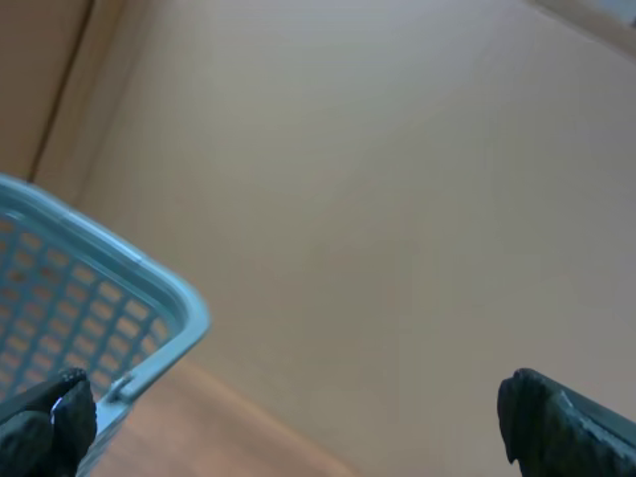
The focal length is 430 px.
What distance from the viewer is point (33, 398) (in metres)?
0.075

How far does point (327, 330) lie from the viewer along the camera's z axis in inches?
28.50

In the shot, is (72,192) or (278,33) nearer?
(278,33)

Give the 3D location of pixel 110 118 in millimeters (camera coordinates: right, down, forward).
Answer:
(-364, -210, 738)

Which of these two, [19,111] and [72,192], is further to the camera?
[72,192]

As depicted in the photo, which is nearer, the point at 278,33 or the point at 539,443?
the point at 539,443

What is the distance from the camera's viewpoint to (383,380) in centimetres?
71.9

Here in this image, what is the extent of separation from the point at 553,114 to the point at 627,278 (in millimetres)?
255

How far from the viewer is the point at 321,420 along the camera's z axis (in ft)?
2.474

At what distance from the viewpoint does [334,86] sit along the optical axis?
0.656 m

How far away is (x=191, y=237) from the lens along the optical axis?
749 mm

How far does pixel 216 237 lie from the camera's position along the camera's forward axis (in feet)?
2.421

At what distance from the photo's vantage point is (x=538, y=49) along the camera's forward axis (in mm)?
595

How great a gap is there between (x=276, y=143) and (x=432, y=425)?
1.737 ft

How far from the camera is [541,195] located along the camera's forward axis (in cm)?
62.4

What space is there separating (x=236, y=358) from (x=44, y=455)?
0.720 m

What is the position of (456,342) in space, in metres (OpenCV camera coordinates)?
(0.217, 0.164, 0.683)

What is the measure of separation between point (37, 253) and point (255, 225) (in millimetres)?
335

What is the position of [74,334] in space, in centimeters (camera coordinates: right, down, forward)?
(-26.4, 10.4, 45.4)

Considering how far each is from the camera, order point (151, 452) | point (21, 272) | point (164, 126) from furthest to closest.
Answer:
point (164, 126)
point (151, 452)
point (21, 272)

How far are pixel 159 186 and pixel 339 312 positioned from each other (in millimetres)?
381

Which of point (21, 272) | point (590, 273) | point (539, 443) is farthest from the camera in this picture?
point (590, 273)

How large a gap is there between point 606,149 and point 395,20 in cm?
34.3
